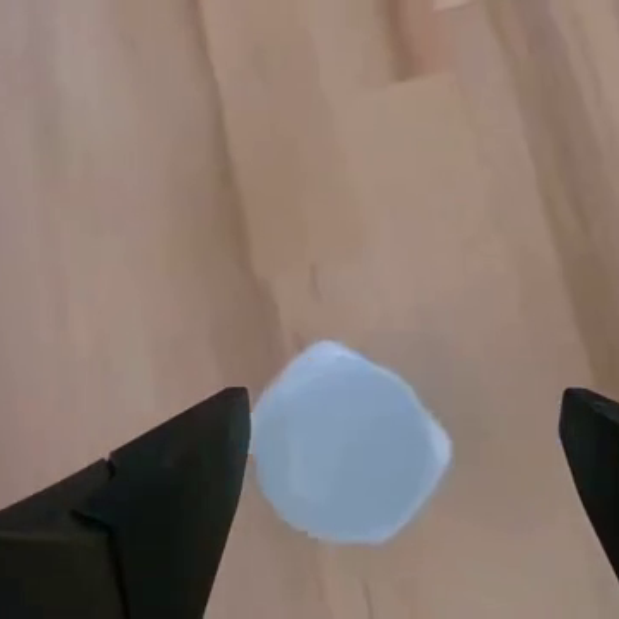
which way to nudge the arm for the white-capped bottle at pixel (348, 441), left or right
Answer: The white-capped bottle at pixel (348, 441)? left.
